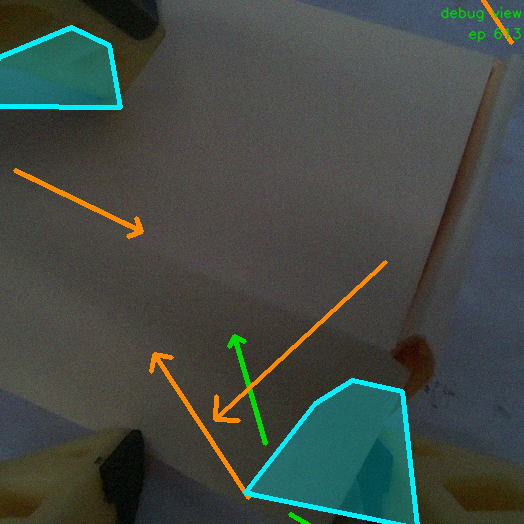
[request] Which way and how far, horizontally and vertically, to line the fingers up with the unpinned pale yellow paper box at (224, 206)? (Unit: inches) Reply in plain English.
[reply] Translate 0.2 in left and 1.8 in up.
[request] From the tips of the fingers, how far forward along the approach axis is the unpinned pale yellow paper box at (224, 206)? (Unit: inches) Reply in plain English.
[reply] 0.7 in from the fingertips.
